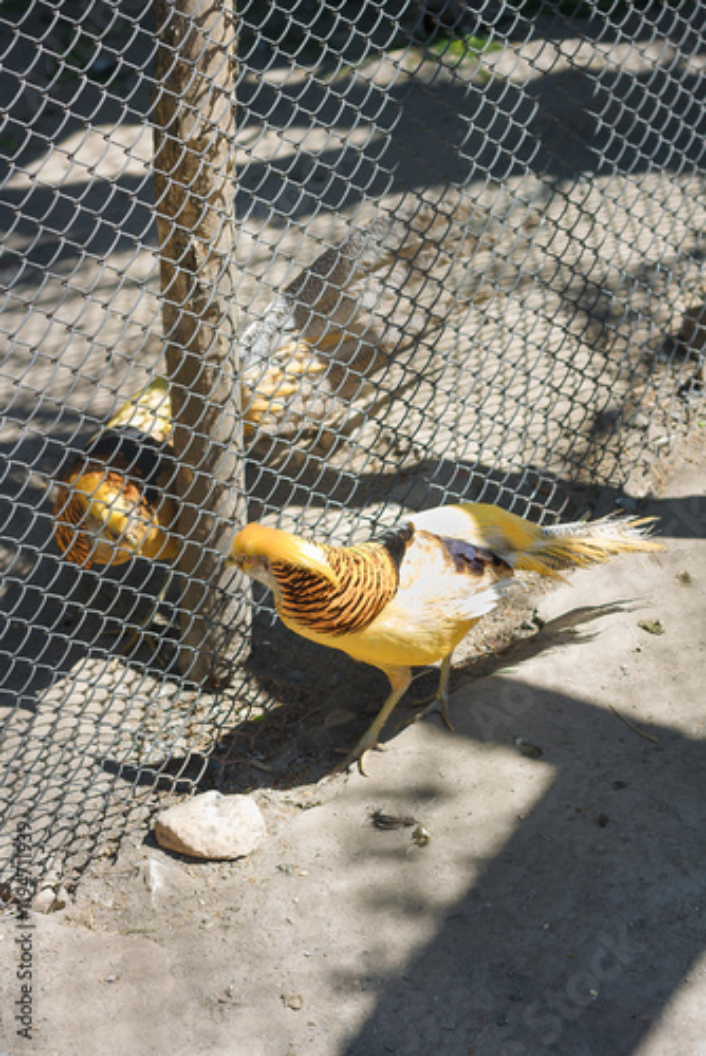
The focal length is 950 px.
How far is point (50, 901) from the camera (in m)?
2.150
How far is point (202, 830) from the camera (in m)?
2.209
